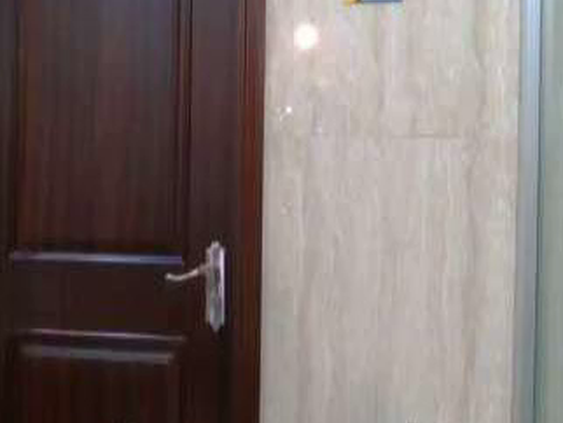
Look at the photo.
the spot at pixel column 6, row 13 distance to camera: 1.37 meters.
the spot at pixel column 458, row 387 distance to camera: 1.17 meters.
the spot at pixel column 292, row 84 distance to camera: 1.22 meters.
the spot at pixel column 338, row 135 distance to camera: 1.21 meters.
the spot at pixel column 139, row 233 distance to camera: 1.32 meters.
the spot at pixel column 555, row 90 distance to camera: 1.10 meters.
